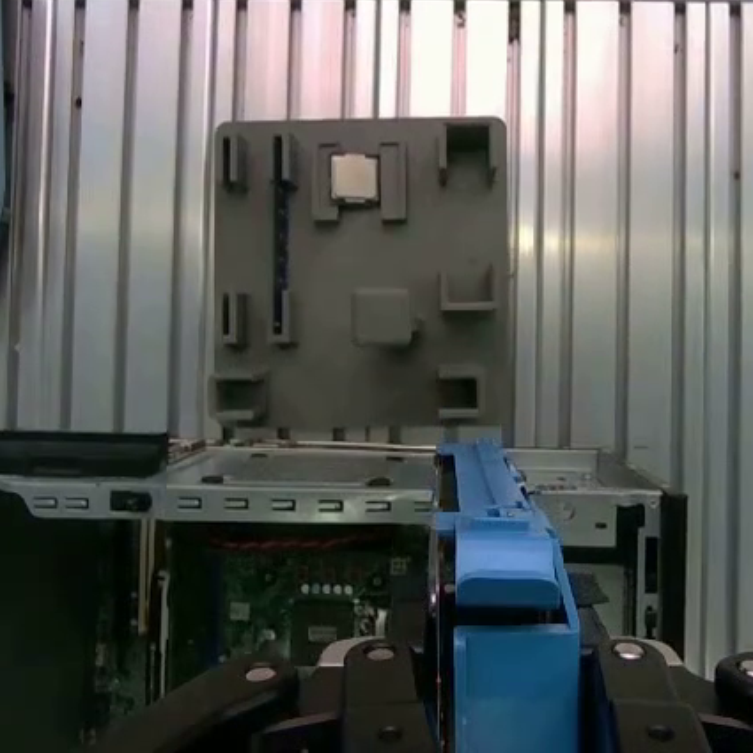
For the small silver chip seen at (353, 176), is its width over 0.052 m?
No.
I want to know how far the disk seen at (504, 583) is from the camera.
Roughly 0.122 m.
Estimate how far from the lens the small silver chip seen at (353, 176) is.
Roughly 0.488 m.
